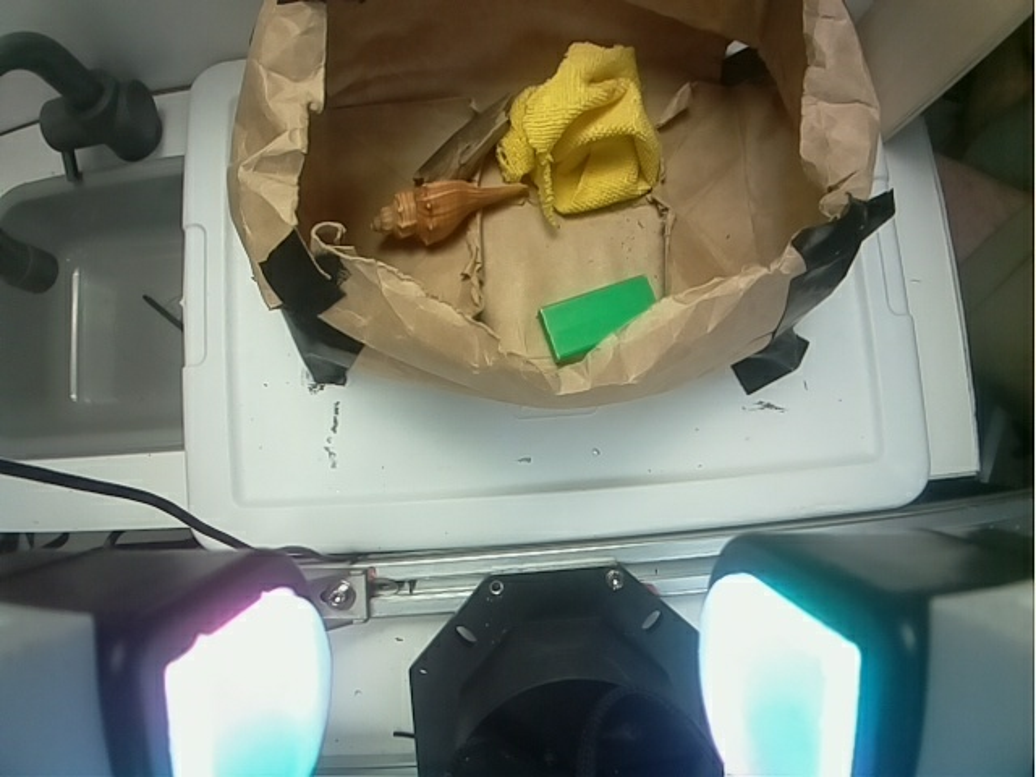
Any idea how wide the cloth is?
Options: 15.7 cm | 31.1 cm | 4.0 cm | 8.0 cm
8.0 cm
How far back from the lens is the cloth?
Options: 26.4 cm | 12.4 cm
26.4 cm
